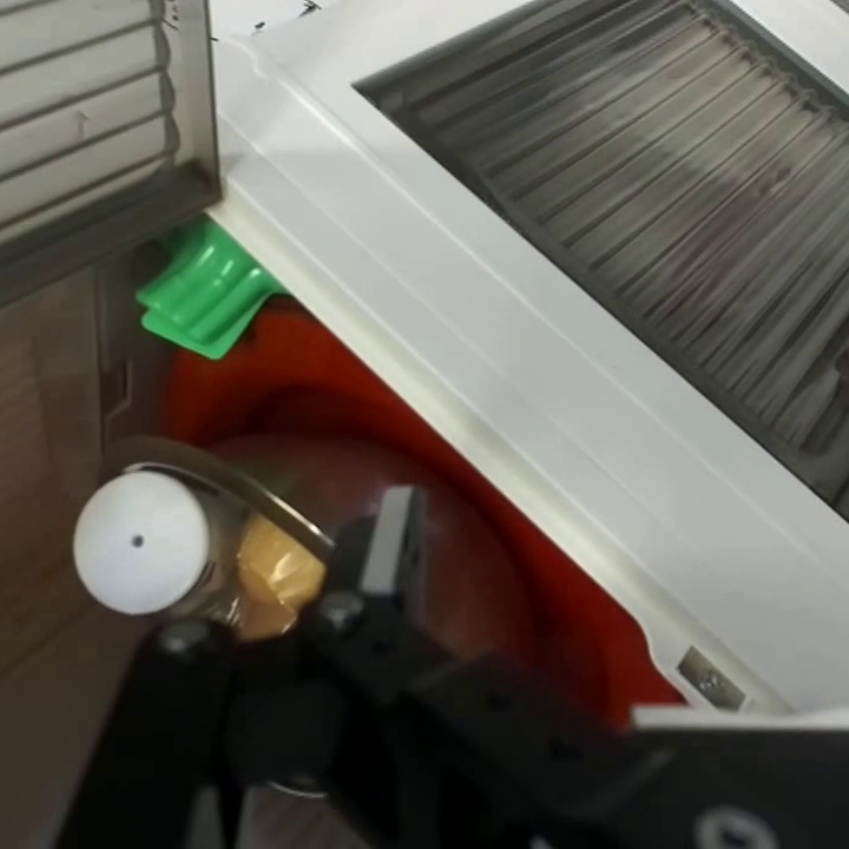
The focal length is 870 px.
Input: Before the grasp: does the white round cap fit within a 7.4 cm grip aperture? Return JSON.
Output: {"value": true}
